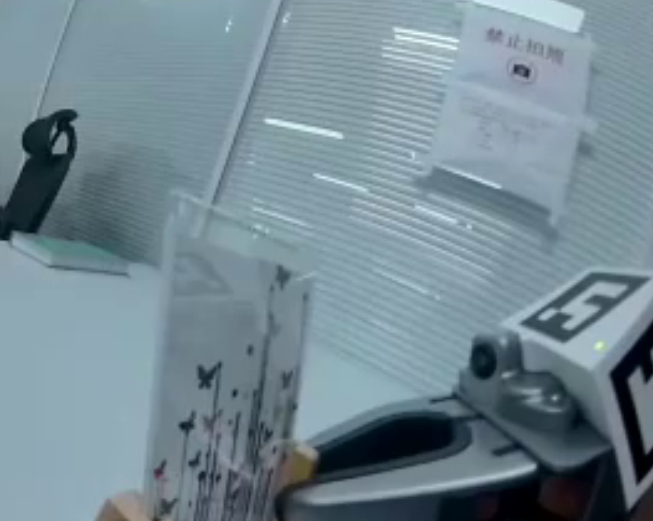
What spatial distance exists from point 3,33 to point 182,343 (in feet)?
9.384

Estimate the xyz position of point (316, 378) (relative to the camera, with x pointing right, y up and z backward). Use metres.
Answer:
(-0.009, -0.202, -0.659)

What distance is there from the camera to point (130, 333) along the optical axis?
0.460 m

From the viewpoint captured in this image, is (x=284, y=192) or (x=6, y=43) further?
(x=6, y=43)

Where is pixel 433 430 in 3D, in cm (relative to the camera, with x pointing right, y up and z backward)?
(6.1, -8.4, -19.7)

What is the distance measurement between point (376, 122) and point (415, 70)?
18.2cm

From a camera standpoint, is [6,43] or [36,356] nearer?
[36,356]

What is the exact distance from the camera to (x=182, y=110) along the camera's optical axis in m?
1.227

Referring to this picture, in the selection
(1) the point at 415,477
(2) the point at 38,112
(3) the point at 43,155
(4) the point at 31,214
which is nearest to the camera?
(1) the point at 415,477

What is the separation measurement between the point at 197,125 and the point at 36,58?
1241mm

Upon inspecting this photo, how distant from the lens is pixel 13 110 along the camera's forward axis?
1.533 metres

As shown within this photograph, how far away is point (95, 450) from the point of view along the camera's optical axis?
207 mm

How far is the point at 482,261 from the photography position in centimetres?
96.5

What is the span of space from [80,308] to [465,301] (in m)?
0.841

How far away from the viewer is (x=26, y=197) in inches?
37.68

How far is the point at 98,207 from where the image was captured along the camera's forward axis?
4.189 ft

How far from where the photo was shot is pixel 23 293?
1.345ft

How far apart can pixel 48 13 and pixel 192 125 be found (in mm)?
1360

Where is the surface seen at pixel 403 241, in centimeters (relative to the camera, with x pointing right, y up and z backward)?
(18.9, 4.7, -101.2)

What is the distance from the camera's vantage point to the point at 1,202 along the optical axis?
4.884 ft

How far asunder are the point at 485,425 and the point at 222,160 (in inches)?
43.74

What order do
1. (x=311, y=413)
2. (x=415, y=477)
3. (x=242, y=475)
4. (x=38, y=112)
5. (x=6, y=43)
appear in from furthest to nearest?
(x=6, y=43), (x=38, y=112), (x=311, y=413), (x=415, y=477), (x=242, y=475)

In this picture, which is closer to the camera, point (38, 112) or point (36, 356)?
point (36, 356)
